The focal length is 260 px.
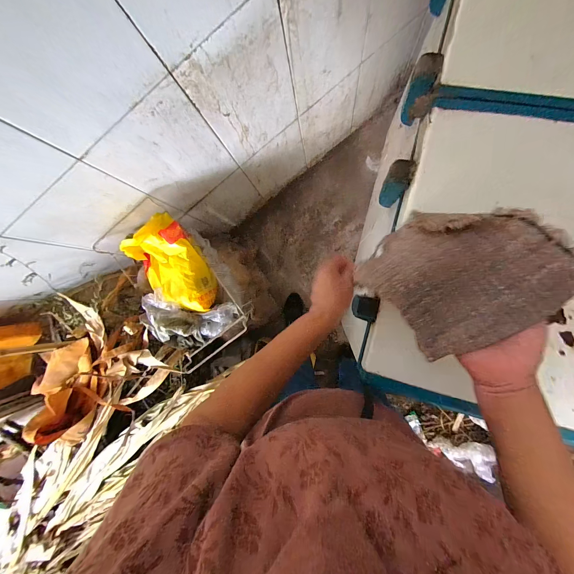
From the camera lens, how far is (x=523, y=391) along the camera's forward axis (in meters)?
0.29

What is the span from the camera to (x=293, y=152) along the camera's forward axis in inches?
40.50

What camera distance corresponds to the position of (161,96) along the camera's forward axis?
530mm

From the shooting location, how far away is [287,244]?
1280mm

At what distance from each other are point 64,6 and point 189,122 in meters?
0.28

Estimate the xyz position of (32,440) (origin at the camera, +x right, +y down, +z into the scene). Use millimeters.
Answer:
(-662, 399, 675)

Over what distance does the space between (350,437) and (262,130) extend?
2.821ft

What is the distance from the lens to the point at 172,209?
0.84 meters

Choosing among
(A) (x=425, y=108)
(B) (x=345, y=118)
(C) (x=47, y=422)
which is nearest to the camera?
(A) (x=425, y=108)

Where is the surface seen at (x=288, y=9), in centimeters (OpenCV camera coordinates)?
(0.3, -56.8, 53.2)

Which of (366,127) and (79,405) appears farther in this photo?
(366,127)

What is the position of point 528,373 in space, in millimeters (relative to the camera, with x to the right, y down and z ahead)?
(265, 95, 285)

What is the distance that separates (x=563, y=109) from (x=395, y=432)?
0.56 metres

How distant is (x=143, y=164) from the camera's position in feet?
2.15

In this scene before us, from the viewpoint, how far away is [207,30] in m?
0.48

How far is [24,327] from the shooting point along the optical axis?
0.80 metres

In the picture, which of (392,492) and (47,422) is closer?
(392,492)

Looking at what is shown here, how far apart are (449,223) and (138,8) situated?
1.810 ft

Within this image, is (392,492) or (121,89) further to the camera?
(121,89)

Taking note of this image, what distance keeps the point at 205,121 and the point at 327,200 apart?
2.376ft

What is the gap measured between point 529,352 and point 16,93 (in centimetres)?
79.5

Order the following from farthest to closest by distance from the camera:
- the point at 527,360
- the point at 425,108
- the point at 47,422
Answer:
the point at 47,422 > the point at 425,108 > the point at 527,360

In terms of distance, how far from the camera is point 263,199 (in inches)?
48.58
